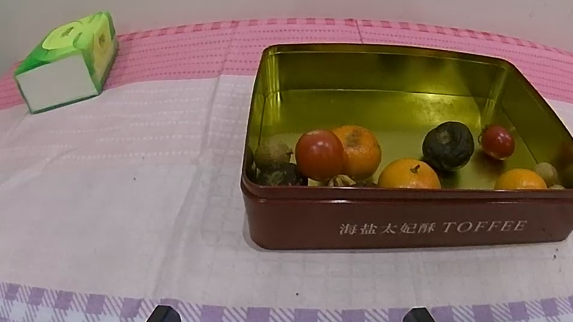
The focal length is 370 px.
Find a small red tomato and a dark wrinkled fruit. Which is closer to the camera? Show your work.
Small red tomato: pixel (319, 150), depth ≈ 20.7 cm
Dark wrinkled fruit: pixel (449, 144), depth ≈ 24.1 cm
Comparison: 20.7 < 24.1
Closer: small red tomato
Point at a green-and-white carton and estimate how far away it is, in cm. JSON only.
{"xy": [66, 69], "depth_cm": 31.8}
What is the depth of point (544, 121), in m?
0.24
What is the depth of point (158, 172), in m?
0.27
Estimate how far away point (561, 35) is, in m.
0.40
